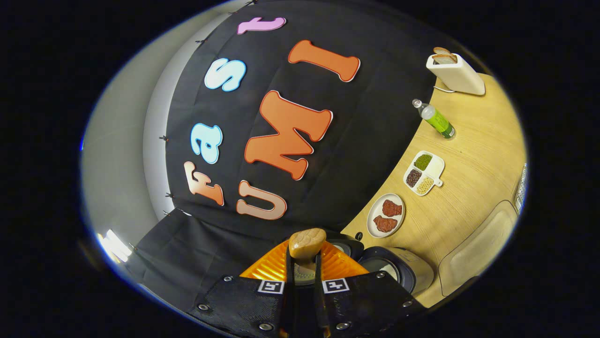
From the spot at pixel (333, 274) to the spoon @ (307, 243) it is 0.035 meters.
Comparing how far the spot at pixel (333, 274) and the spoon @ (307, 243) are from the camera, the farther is the spoon @ (307, 243).
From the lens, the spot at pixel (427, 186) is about 0.378 meters away.
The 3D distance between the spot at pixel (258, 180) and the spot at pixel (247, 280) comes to 0.724 meters.
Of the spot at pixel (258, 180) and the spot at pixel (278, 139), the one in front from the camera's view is the spot at pixel (278, 139).
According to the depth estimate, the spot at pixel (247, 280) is 0.062 meters from the camera.
